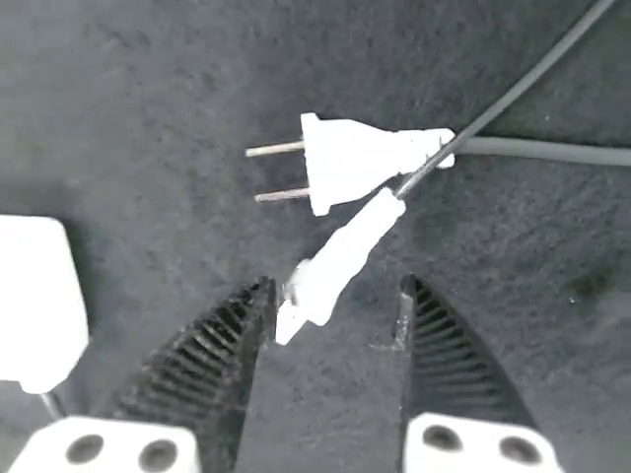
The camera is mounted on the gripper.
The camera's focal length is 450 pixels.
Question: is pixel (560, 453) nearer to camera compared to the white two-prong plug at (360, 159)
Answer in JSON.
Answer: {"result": false}

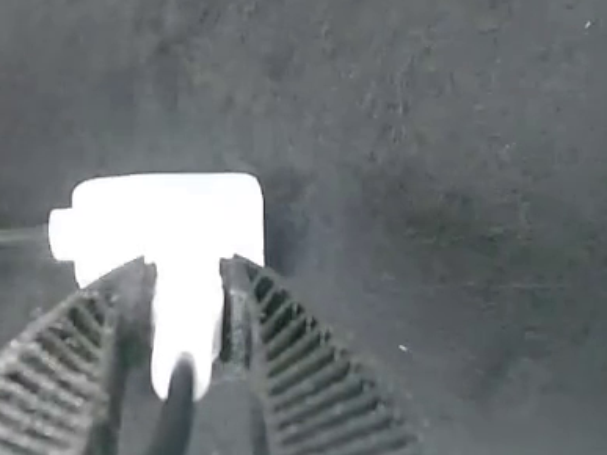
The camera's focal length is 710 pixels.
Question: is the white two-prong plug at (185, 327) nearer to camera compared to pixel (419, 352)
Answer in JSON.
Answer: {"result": true}

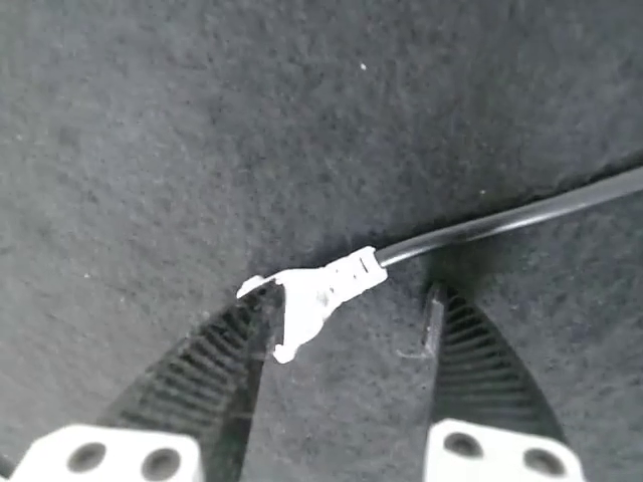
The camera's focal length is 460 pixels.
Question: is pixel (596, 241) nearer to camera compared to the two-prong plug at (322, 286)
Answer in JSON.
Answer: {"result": true}

